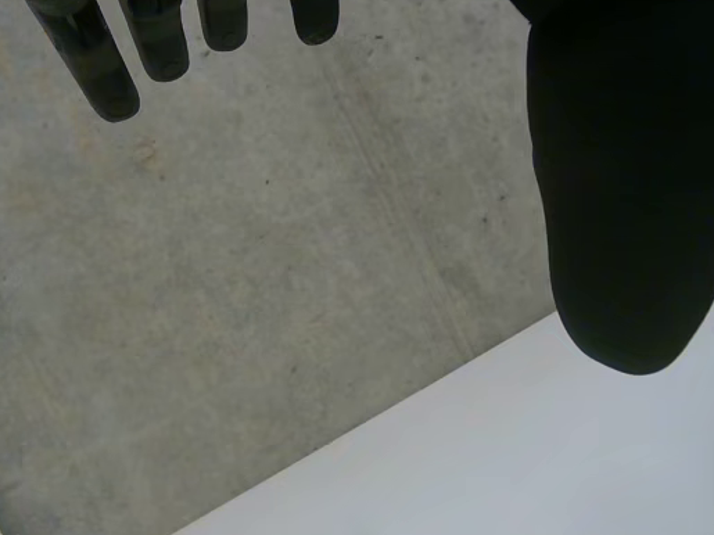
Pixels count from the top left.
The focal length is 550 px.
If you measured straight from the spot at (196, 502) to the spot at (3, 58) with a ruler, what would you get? 21.9 inches
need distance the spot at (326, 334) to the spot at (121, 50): 16.4 inches
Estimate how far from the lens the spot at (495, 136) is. 28.6 inches
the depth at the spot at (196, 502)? 25.0 inches
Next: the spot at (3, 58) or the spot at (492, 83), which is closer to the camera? The spot at (3, 58)
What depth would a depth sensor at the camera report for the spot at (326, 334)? 26.5 inches
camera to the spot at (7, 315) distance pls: 23.2 inches
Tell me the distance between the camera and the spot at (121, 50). 24.2 inches
